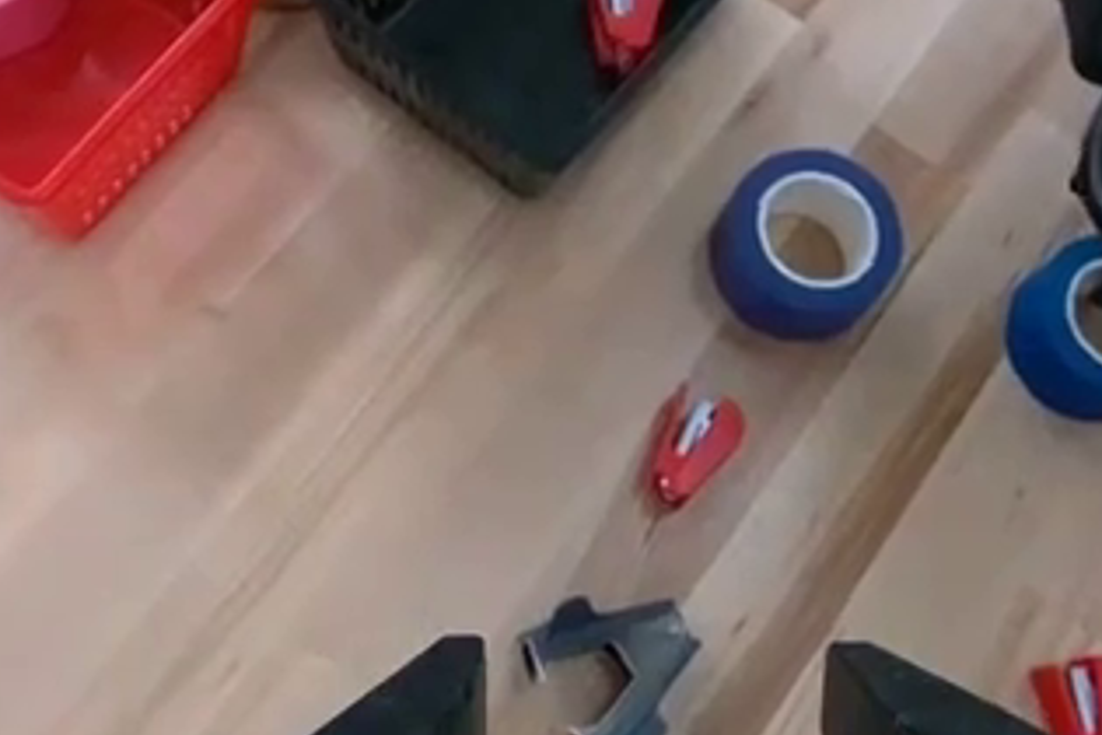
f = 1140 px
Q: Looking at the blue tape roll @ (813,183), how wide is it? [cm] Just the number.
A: 6.8
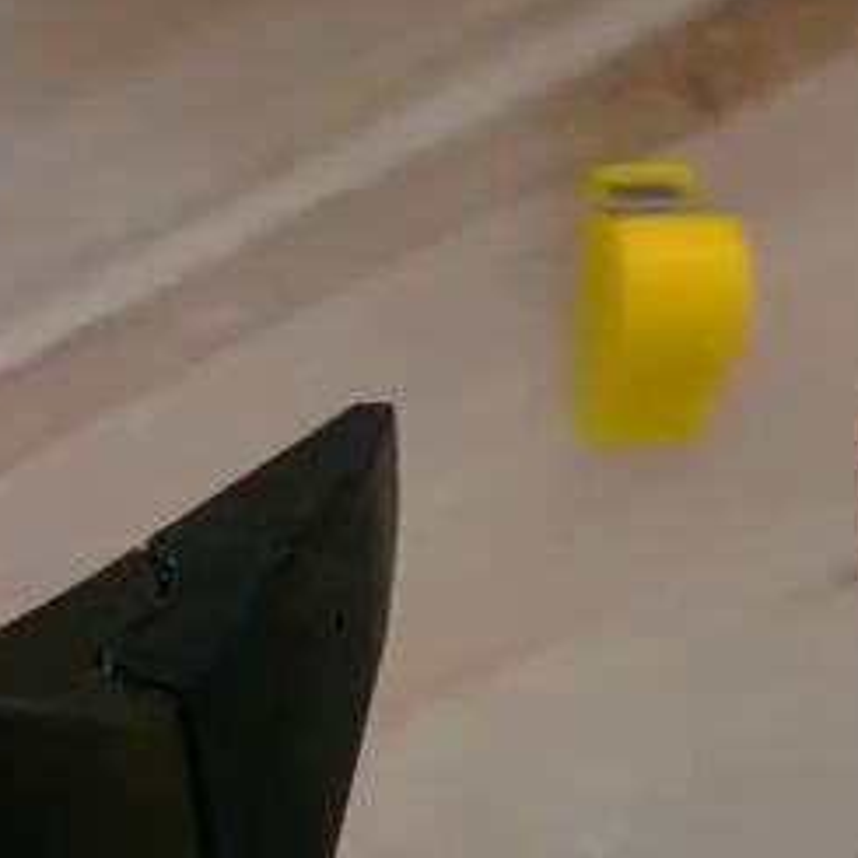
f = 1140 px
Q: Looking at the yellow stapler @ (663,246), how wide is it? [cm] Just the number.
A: 2.2
